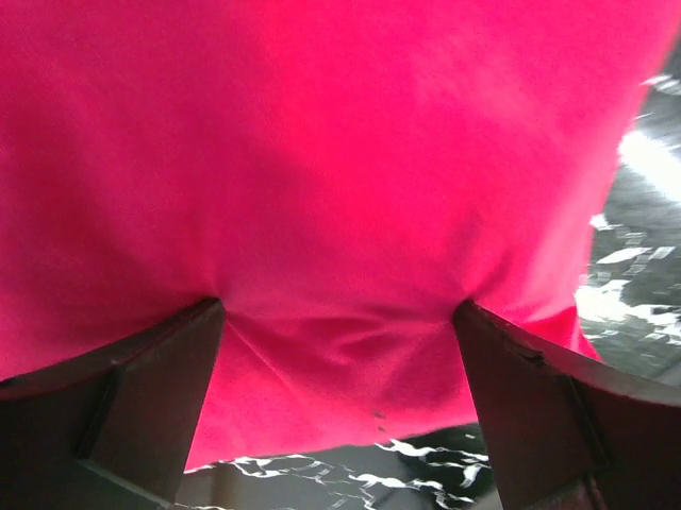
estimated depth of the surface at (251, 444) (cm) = 16.7
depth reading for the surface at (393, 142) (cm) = 10.7
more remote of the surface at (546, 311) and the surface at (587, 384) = surface at (546, 311)
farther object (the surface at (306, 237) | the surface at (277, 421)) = surface at (277, 421)
